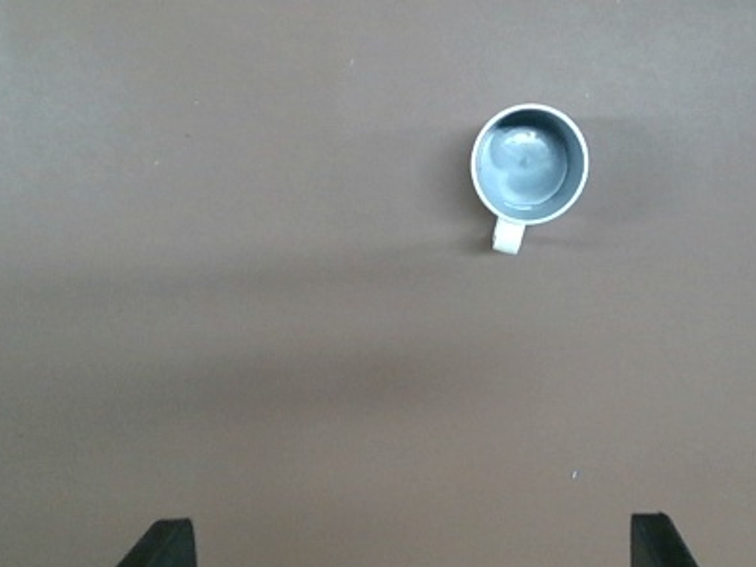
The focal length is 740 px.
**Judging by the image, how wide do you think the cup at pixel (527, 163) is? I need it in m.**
0.091 m

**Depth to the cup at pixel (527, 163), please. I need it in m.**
0.608 m

